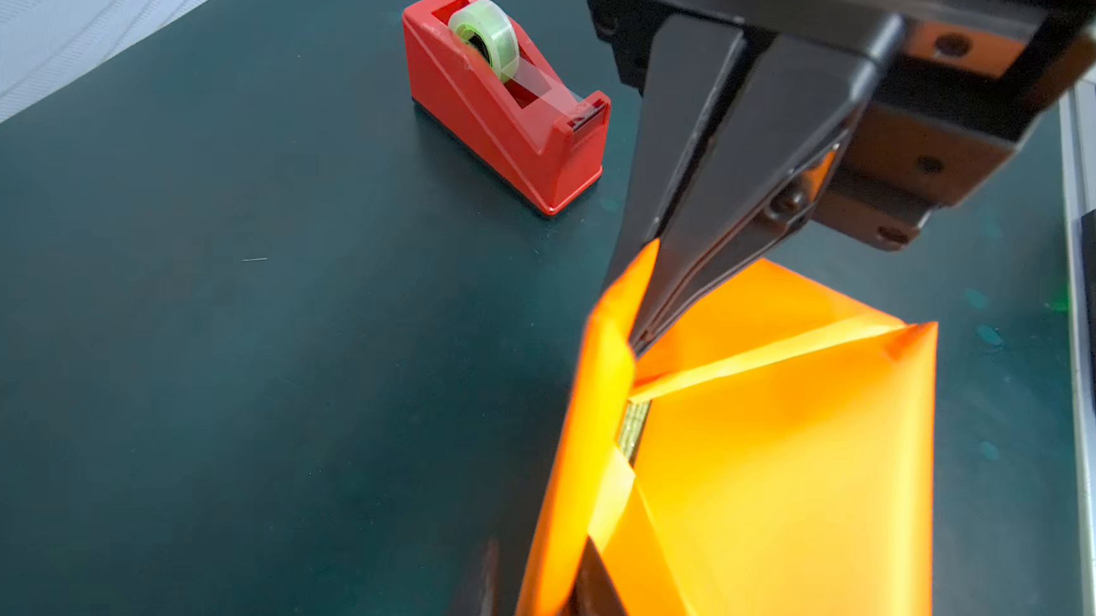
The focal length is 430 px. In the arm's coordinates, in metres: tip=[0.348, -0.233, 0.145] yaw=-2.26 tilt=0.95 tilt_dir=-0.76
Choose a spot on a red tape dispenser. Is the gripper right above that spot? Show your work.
Red tape dispenser: at (486, 84)
Where the gripper would land: (525, 569)
Gap right in the image: about -0.018 m
Gap up in the image: about 0.251 m
Image right, in the arm's axes = (cos(yaw), sin(yaw)) = (cos(-2.26), sin(-2.26)) = (-0.636, -0.772)
Image up, in the arm's axes = (-sin(yaw), cos(yaw)) = (0.772, -0.636)
Move = gap right * image right + gap up * image up = -0.018 * (-0.636, -0.772) + 0.251 * (0.772, -0.636) = (0.205, -0.146) m
Target = tip + move = (0.348, -0.233) + (0.205, -0.146) = (0.553, -0.379) m
Distance to move = sqrt(0.205^2 + (-0.146)^2) = 0.252 m
Lined up (within 0.02 m)? 0.252 >= 0.02, so no
